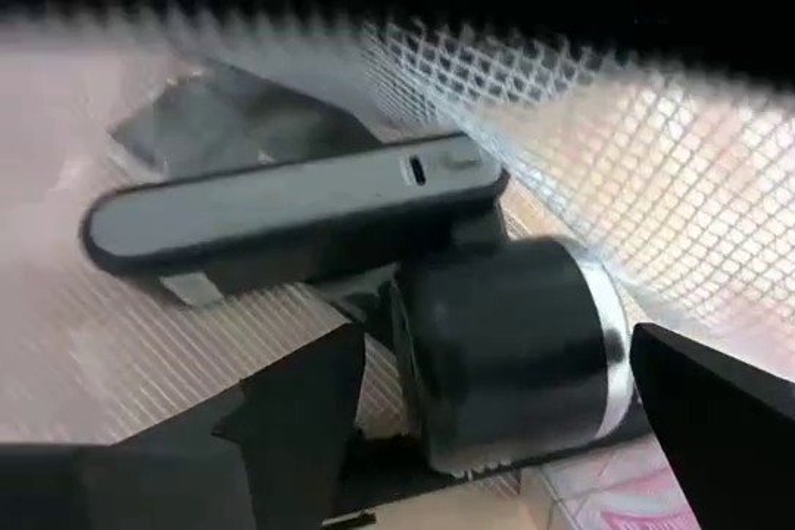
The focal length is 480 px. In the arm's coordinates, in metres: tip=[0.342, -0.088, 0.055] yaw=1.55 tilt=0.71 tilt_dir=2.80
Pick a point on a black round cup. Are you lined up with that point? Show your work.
Black round cup: pixel (499, 367)
Where the gripper would land if lowered straight down: (513, 346)
Offset right in the image ≈ -0.005 m
Offset up in the image ≈ -0.005 m
Image right, in the arm's axes = (cos(yaw), sin(yaw)) = (cos(1.55), sin(1.55)) = (0.021, 1.000)
Image up, in the arm's axes = (-sin(yaw), cos(yaw)) = (-1.000, 0.021)
Move = offset right * image right + offset up * image up = -0.005 * (0.021, 1.000) + (-0.005) * (-1.000, 0.021) = (0.005, -0.005) m
Goal = tip + move = (0.342, -0.088) + (0.005, -0.005) = (0.347, -0.093) m
Distance to move = sqrt(0.005^2 + (-0.005)^2) = 0.007 m
Lined up (within 0.02 m)? 0.007 < 0.02, so yes
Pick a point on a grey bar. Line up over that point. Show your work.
Grey bar: pixel (293, 199)
Where the gripper would land if lowered straight down: (513, 346)
Offset right in the image ≈ -0.051 m
Offset up in the image ≈ 0.030 m
Image right, in the arm's axes = (cos(yaw), sin(yaw)) = (cos(1.55), sin(1.55)) = (0.021, 1.000)
Image up, in the arm's axes = (-sin(yaw), cos(yaw)) = (-1.000, 0.021)
Move = offset right * image right + offset up * image up = -0.051 * (0.021, 1.000) + 0.030 * (-1.000, 0.021) = (-0.031, -0.050) m
Goal = tip + move = (0.342, -0.088) + (-0.031, -0.050) = (0.311, -0.138) m
Distance to move = sqrt((-0.031)^2 + (-0.050)^2) = 0.059 m
Already lined up (within 0.02 m)? 0.059 >= 0.02, so no
